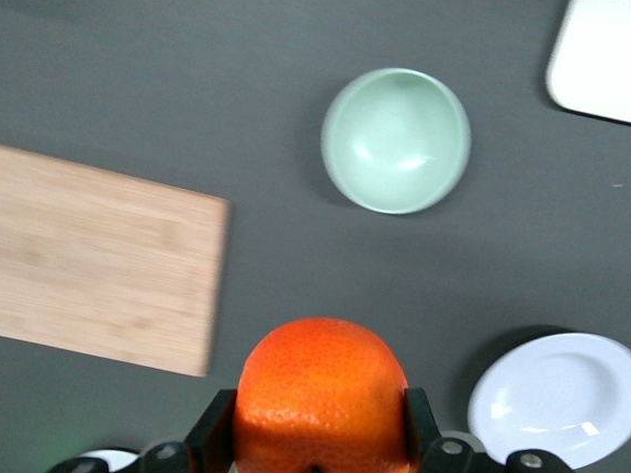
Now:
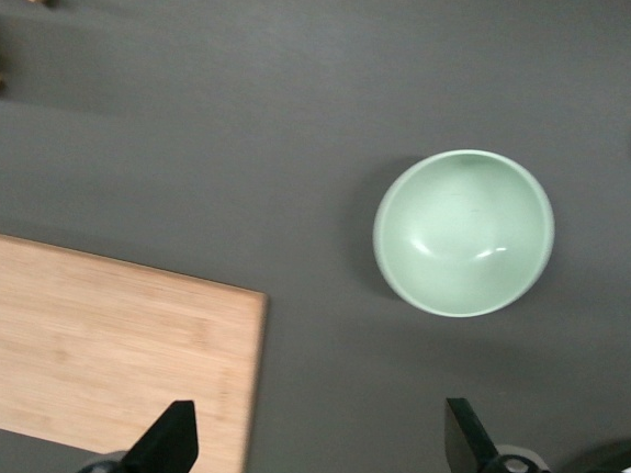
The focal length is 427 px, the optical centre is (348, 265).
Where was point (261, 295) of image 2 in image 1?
[225, 201]
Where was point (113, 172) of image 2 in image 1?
[83, 81]
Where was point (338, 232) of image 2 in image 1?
[292, 143]
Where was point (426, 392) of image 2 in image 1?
[366, 288]
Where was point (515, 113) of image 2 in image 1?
[442, 44]
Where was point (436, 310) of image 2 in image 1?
[373, 206]
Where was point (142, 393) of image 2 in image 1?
[112, 292]
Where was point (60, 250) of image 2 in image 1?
[31, 154]
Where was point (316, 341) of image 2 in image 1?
[272, 243]
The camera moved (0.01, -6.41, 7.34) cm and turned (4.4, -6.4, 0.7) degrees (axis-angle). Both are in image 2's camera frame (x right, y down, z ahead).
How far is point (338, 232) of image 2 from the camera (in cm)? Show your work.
In image 1: (292, 143)
Lens distortion: small
Without the rotation = (292, 143) rotated by (-4.4, 6.4, -0.7) degrees = (339, 179)
Parallax in y = 179 − 232 = -53 px
Pixels from centre = 179 − 265 = -86 px
Depth = (focal length × move down − pixels from centre × move ahead) / parallax = (427 × (-6.41) − (-86) × 7.34) / (-53) = (-2737.07 − (-631.24)) / (-53) = -2105.83 / (-53) = 39.7 cm
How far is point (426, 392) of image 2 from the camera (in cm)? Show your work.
In image 1: (366, 288)
Lens distortion: small
Without the rotation = (366, 288) rotated by (-4.4, 6.4, -0.7) degrees = (415, 321)
Parallax in y = 321 − 392 = -71 px
Pixels from centre = 321 − 265 = 56 px
Depth = (focal length × move down − pixels from centre × move ahead) / parallax = (427 × (-6.41) − 56 × 7.34) / (-71) = (-2737.07 − 411.04) / (-71) = -3148.11 / (-71) = 44.3 cm
